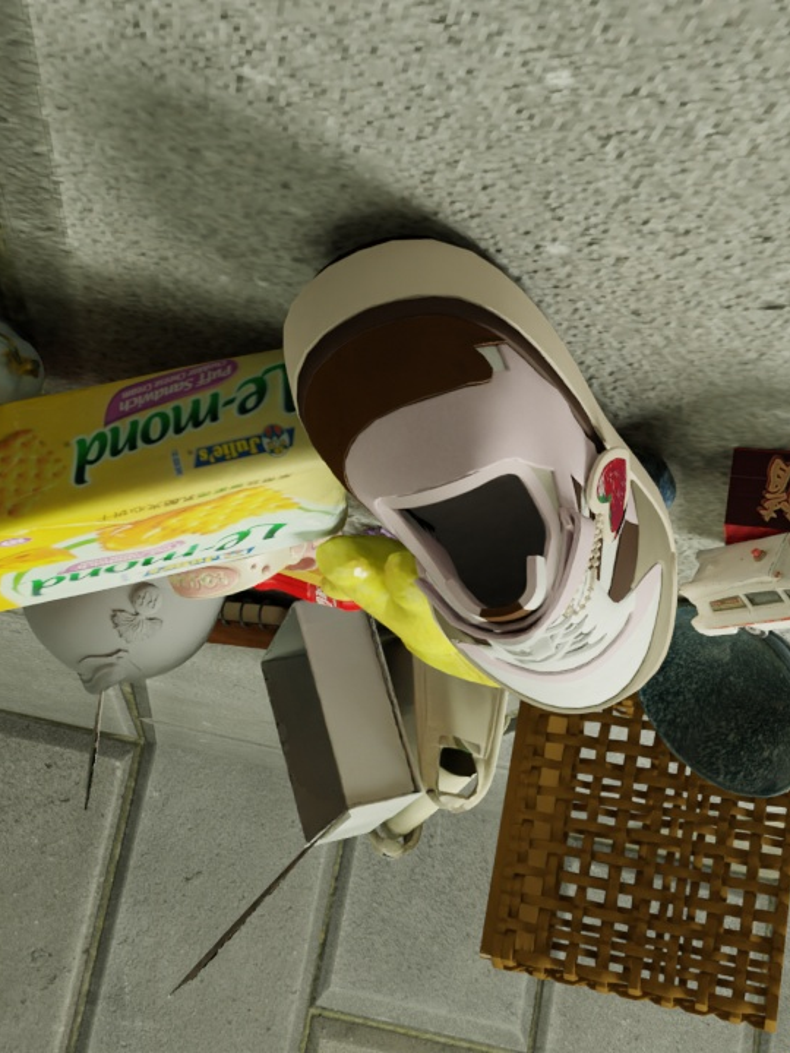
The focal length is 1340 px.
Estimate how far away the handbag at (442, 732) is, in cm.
107.2
